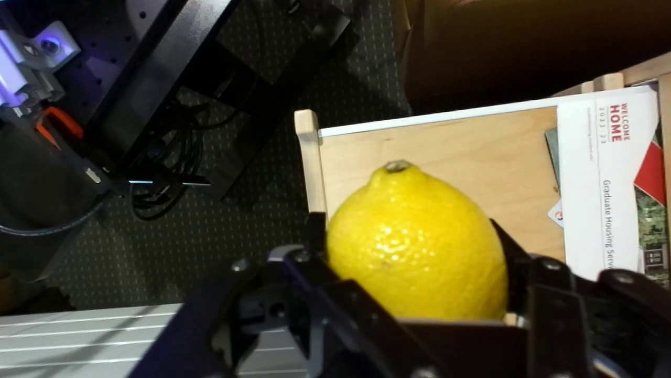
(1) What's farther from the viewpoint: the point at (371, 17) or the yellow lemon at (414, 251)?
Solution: point at (371, 17)
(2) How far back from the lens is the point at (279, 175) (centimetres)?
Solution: 113.4
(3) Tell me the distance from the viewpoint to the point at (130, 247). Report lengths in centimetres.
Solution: 121.9
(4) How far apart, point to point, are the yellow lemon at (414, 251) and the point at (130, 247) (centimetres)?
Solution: 129.9
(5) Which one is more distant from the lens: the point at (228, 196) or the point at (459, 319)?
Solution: point at (228, 196)
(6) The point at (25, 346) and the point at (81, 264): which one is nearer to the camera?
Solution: point at (25, 346)
